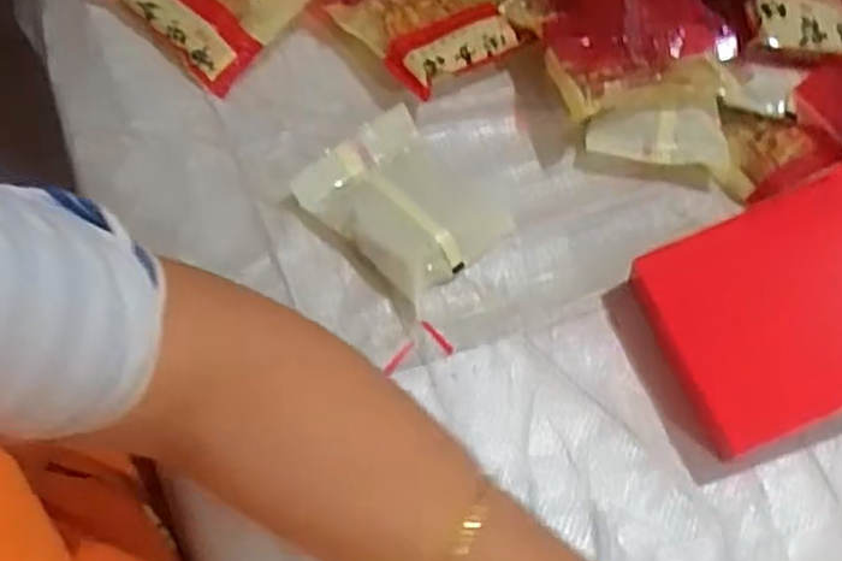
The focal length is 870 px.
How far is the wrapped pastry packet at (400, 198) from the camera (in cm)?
56.9
